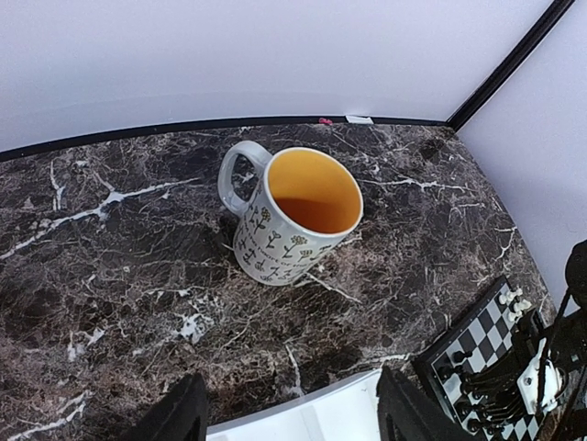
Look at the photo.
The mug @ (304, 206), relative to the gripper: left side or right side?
The answer is right.

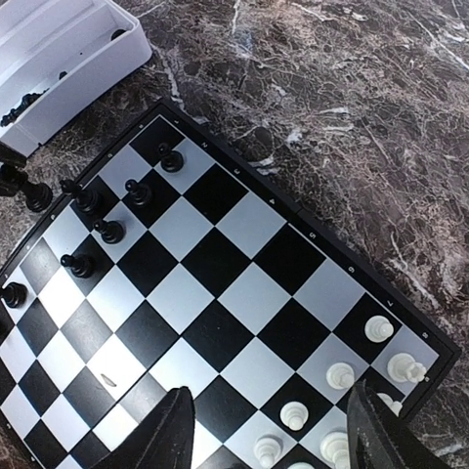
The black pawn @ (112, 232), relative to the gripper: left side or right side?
The answer is left.

